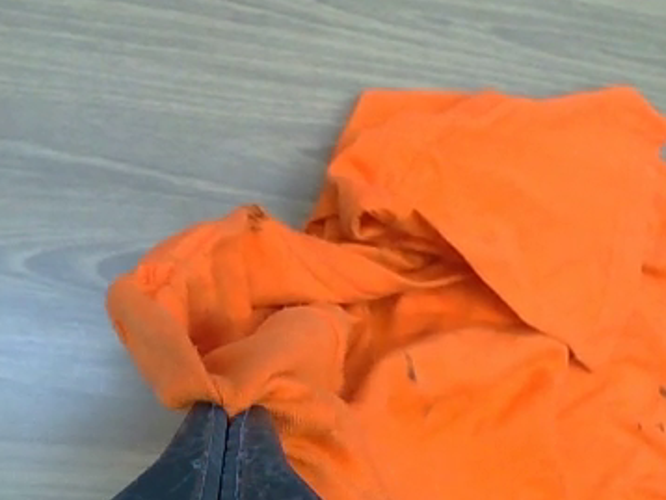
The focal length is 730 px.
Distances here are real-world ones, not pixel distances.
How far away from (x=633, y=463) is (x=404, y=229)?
192mm

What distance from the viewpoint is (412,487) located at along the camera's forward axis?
0.366 meters

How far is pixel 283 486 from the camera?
93 mm

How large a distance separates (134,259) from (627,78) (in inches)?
12.62

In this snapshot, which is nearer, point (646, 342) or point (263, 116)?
point (263, 116)

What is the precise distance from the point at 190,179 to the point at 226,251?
102 mm

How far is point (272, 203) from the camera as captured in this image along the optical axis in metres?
0.393

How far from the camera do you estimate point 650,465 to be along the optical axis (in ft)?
1.386

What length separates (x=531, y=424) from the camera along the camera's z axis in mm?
391

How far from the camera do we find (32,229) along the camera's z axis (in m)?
0.352

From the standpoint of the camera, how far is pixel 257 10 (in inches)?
16.26

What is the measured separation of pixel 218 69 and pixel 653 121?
10.19 inches

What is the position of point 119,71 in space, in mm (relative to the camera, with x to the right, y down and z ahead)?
(-112, -92, 382)

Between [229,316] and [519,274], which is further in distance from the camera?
[519,274]

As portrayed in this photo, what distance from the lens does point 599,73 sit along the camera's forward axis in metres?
0.473

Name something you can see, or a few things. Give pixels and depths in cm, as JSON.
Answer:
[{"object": "orange t-shirt", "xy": [499, 326], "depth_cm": 40.0}]

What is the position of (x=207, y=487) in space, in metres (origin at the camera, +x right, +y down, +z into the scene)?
(-0.016, 0.031, 0.092)

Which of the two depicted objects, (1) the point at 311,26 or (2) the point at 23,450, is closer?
(2) the point at 23,450
